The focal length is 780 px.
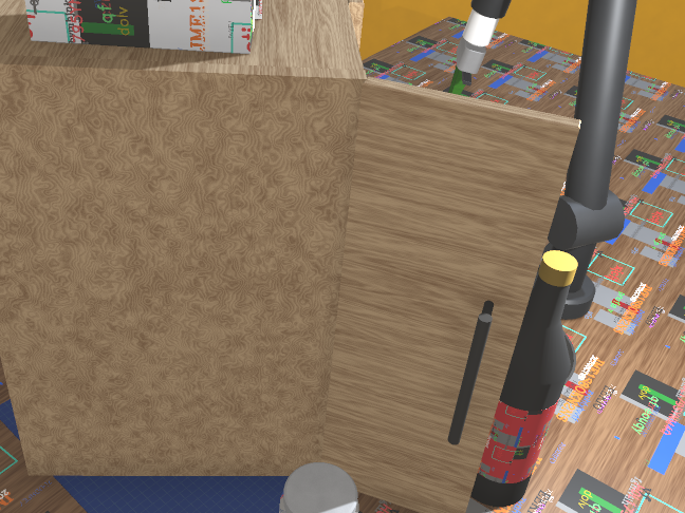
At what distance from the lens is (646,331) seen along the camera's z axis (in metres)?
1.088

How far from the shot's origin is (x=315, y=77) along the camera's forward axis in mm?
563

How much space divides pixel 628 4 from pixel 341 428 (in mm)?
578

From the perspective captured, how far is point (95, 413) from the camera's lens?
0.760 meters

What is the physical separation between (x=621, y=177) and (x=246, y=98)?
1034 millimetres

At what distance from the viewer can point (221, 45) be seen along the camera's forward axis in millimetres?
582

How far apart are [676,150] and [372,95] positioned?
1.155 meters

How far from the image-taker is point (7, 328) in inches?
27.02

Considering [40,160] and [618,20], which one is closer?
[40,160]

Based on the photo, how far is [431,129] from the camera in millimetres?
567

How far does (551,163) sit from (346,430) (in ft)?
1.182

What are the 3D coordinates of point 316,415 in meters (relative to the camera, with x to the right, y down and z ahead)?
(-0.026, 0.160, 0.785)

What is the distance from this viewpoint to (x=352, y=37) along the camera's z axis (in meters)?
0.632

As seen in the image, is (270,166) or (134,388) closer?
(270,166)

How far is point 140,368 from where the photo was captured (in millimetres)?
728

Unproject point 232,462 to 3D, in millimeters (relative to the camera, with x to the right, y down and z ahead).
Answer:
(-116, 218, 821)

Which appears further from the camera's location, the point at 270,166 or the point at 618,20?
the point at 618,20
